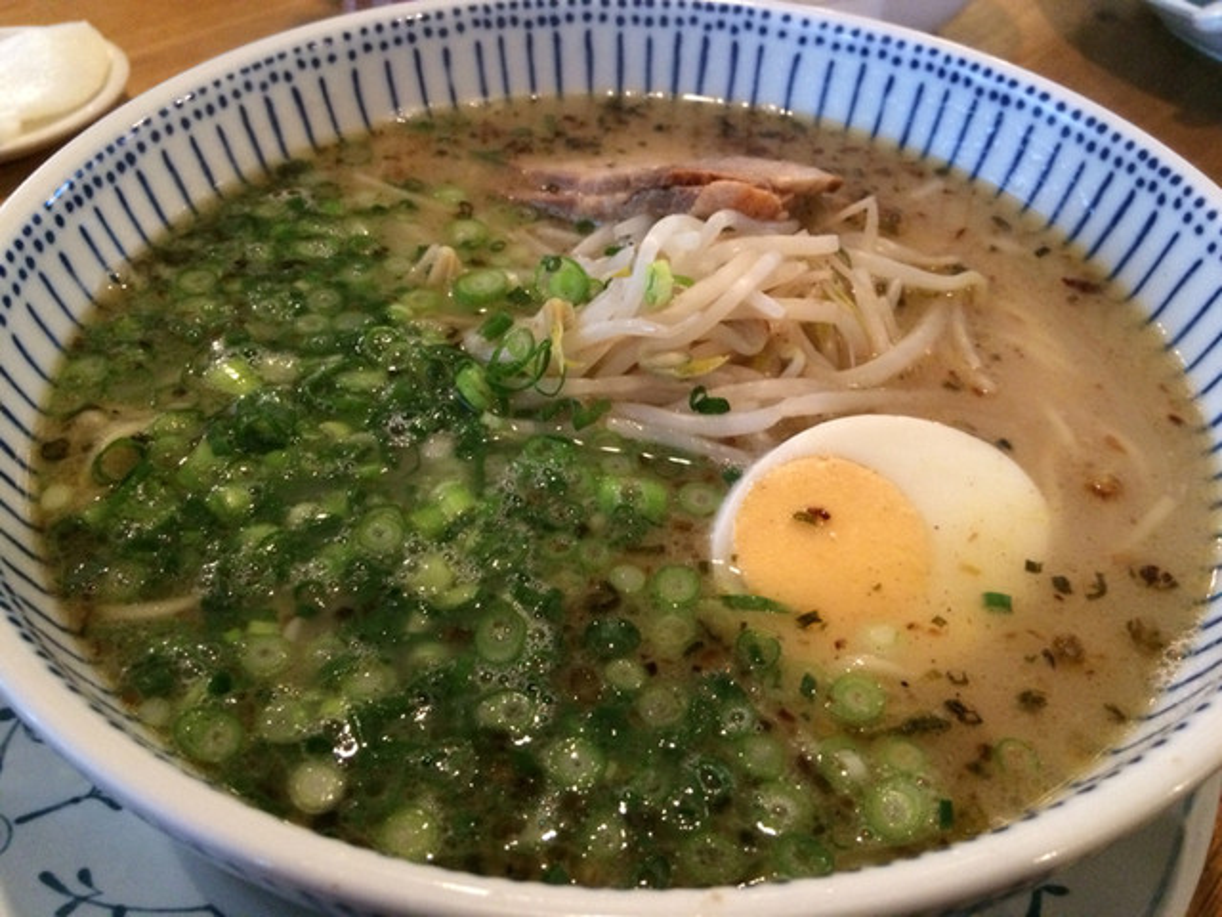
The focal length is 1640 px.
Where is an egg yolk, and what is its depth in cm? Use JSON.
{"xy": [833, 547], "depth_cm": 24.9}
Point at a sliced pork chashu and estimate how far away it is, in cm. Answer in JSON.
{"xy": [674, 188], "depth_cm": 30.2}
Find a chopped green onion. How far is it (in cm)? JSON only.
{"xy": [900, 810], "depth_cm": 22.2}
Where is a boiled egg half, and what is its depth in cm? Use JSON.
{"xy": [881, 541], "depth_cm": 25.0}
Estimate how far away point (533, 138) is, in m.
0.34
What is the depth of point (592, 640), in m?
0.24
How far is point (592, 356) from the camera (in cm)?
27.9
